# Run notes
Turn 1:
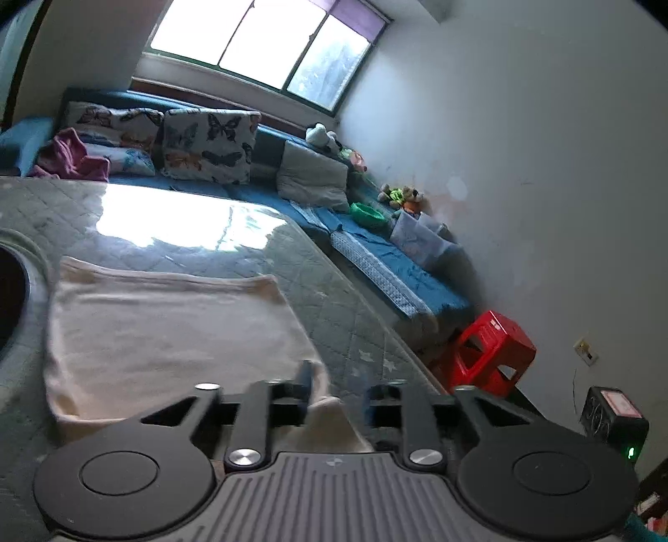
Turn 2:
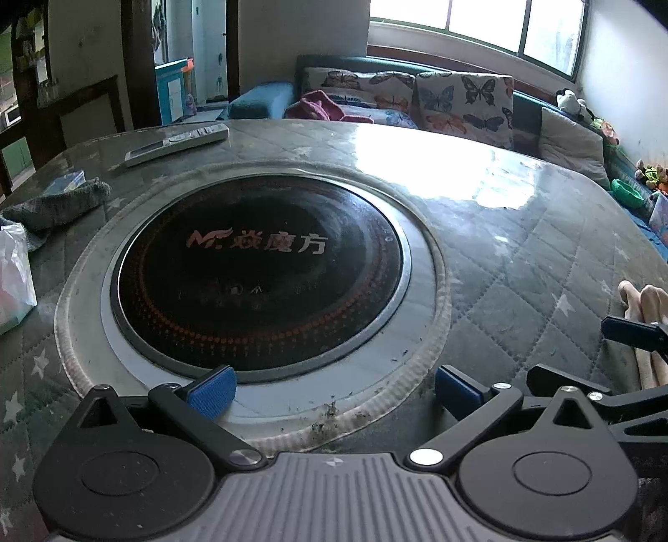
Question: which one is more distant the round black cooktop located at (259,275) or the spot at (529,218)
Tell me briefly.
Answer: The spot at (529,218) is the farther one.

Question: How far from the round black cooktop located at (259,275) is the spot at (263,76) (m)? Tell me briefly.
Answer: Around 1.87 m.

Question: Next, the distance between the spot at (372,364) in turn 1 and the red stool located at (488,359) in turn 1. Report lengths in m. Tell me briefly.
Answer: roughly 1.13 m

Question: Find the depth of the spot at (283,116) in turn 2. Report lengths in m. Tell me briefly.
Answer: About 1.20 m from the camera.

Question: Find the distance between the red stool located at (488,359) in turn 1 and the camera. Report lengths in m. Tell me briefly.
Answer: It's 1.28 m away.

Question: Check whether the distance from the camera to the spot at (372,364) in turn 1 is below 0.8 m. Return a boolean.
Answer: true

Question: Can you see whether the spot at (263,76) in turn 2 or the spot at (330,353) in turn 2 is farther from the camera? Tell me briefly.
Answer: My answer is the spot at (263,76) in turn 2.

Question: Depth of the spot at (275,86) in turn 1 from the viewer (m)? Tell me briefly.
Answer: Approximately 2.38 m.

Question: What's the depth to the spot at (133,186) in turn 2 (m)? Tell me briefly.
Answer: 0.29 m.

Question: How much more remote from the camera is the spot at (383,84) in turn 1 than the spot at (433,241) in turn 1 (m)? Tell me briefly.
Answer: 0.52 m more distance.

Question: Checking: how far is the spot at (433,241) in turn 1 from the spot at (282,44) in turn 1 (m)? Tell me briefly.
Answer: My estimate is 2.22 m.

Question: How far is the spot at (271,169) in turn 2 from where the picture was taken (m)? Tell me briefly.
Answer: The spot at (271,169) in turn 2 sits about 0.32 m away.

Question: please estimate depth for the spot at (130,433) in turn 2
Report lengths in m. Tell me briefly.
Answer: The spot at (130,433) in turn 2 sits about 0.06 m away.

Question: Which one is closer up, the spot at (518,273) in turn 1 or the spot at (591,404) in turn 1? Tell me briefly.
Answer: The spot at (591,404) in turn 1 is closer to the camera.

